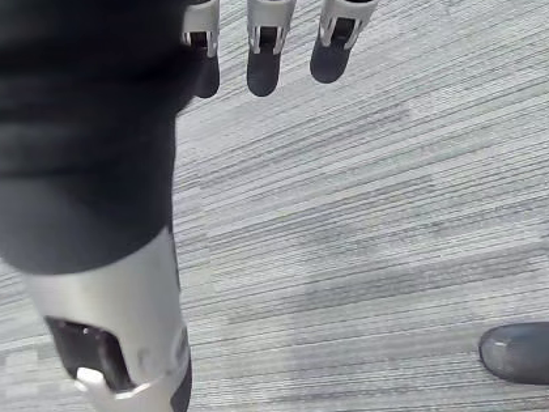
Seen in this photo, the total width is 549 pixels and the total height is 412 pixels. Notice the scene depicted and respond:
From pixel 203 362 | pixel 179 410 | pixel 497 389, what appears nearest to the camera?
pixel 179 410

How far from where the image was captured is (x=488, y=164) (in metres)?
0.570

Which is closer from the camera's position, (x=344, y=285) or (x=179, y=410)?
(x=179, y=410)

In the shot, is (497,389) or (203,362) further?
(203,362)

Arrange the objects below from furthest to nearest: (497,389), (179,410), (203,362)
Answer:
1. (203,362)
2. (497,389)
3. (179,410)

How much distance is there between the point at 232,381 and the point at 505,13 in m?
0.671

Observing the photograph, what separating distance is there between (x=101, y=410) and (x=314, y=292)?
56.7 centimetres

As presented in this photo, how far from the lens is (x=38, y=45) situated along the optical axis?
0.036m

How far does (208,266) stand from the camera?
27.17 inches

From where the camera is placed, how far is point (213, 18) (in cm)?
13.0

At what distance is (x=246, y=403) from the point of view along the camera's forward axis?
2.050 feet

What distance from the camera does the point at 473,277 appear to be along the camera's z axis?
21.77 inches

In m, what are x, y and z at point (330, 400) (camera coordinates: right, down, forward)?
(0.073, 0.268, 0.585)

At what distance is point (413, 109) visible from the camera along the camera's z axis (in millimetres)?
614

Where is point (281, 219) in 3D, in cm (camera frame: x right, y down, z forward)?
(1.0, 1.9, 65.6)

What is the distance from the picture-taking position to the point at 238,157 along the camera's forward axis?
2.313 feet

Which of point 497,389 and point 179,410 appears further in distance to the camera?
point 497,389

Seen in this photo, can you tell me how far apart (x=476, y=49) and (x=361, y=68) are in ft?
0.504

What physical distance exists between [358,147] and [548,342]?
1.070ft

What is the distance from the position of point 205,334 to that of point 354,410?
0.248 metres

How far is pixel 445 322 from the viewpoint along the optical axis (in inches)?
21.86

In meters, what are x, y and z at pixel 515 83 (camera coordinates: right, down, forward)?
(0.316, -0.166, 0.576)

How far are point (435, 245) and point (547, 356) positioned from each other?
0.163 meters
